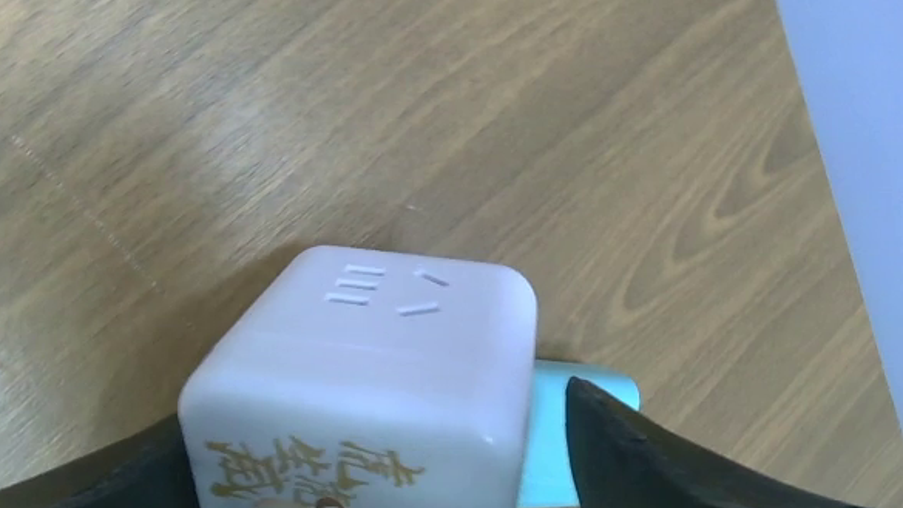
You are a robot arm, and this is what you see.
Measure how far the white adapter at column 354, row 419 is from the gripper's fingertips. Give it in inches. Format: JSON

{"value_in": 2.2}

